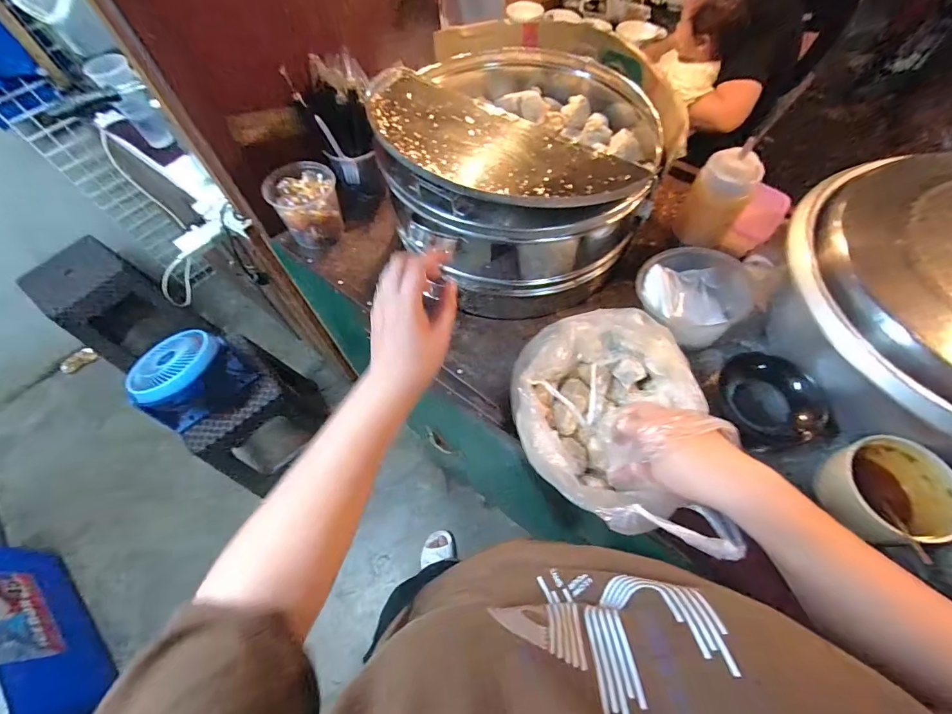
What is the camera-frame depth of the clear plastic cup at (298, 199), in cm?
71.4
